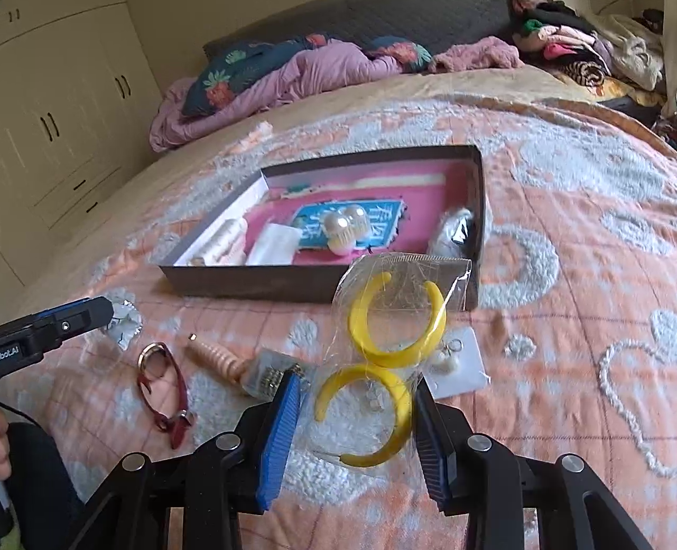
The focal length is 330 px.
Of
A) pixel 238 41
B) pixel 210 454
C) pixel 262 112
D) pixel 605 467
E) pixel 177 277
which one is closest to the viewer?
pixel 210 454

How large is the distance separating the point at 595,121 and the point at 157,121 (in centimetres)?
190.2

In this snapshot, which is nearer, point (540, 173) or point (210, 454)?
point (210, 454)

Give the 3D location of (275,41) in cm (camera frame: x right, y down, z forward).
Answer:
(-43.6, -156.2, 172.2)

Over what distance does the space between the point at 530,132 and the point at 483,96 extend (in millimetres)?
226

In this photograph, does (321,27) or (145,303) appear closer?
(145,303)

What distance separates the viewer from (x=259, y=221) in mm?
391

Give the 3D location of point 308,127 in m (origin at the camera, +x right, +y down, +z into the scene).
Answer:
(-0.076, -0.370, 0.751)

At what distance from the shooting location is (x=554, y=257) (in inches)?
8.12

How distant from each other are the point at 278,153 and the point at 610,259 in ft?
1.958

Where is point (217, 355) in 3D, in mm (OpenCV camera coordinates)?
(-89, 57, 220)

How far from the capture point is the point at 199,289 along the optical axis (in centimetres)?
29.5

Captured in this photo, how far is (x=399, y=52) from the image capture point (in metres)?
1.224

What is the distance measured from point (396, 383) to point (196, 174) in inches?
29.93

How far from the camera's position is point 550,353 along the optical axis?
15.6 centimetres

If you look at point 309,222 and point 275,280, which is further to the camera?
point 309,222

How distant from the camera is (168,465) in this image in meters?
0.065

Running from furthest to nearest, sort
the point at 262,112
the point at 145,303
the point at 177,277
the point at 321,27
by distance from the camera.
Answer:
the point at 321,27 > the point at 262,112 > the point at 145,303 > the point at 177,277

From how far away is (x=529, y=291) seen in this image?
0.639 feet

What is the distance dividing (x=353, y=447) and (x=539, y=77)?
1.267 meters

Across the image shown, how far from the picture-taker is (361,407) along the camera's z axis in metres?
0.104

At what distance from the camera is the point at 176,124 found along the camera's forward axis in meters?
1.409

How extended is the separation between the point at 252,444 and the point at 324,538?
0.333 ft
